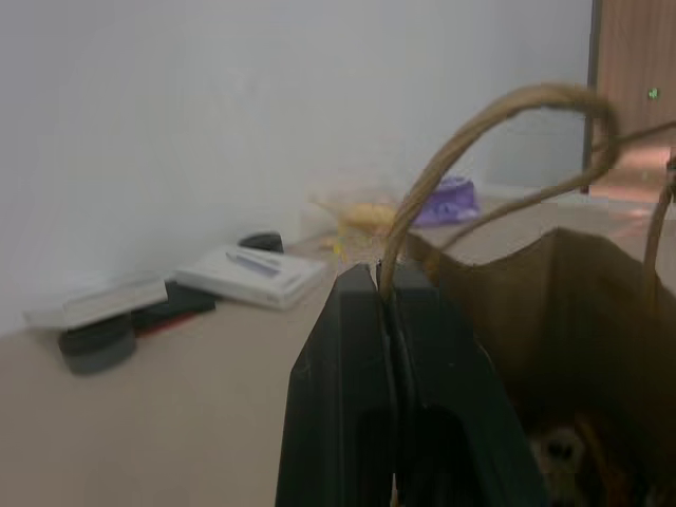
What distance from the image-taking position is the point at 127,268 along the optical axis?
0.601 m

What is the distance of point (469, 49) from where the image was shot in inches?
33.61

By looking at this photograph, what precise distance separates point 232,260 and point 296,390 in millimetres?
535

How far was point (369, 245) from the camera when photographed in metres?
0.671

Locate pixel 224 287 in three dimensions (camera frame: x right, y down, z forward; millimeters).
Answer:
(-143, 40, 529)

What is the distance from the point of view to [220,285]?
53.2 centimetres

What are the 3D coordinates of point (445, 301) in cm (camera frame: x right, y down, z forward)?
(1.8, 0.8, 7.1)

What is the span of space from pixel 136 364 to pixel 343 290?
0.427 m

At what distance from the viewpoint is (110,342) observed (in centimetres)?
44.0

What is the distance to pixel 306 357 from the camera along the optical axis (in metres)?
0.068

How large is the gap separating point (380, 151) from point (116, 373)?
22.97 inches

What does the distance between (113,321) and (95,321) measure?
0.017 metres

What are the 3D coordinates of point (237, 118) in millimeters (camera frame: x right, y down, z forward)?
(-156, -213, 648)

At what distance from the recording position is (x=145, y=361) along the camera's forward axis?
0.436m

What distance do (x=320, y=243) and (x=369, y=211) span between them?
10.9cm

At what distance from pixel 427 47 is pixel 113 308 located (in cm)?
71.8

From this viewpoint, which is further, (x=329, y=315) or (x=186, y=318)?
(x=186, y=318)

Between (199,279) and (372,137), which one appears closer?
(199,279)

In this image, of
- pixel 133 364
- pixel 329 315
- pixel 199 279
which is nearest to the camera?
pixel 329 315

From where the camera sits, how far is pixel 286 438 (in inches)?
2.40

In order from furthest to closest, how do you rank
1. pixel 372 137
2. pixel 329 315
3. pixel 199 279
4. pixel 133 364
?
1. pixel 372 137
2. pixel 199 279
3. pixel 133 364
4. pixel 329 315

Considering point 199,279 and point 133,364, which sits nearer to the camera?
point 133,364

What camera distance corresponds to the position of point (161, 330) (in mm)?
502
